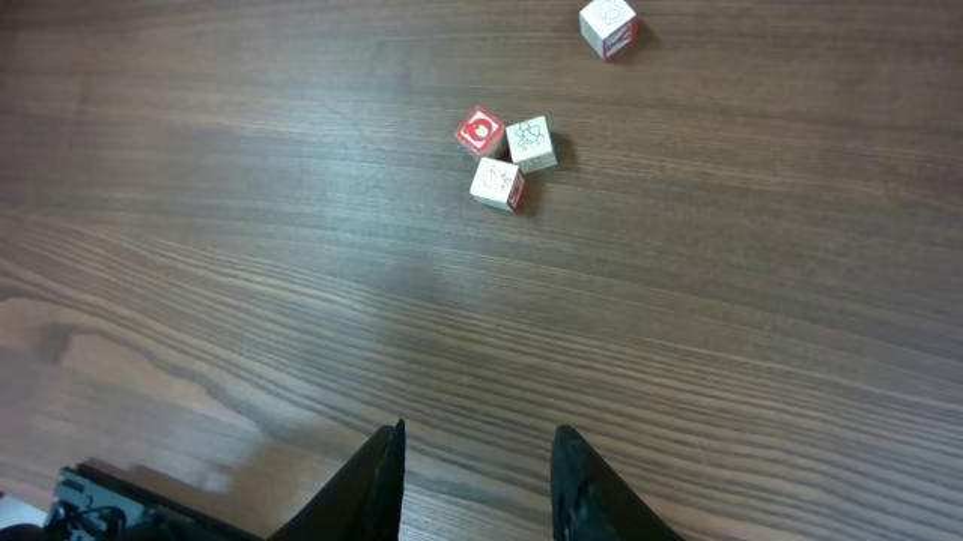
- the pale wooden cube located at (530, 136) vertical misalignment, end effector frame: 0.4 inches up
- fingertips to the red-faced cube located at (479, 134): 12.2 inches
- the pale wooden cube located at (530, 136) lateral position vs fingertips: 1.5 inches right
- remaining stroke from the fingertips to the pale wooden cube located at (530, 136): 11.7 inches
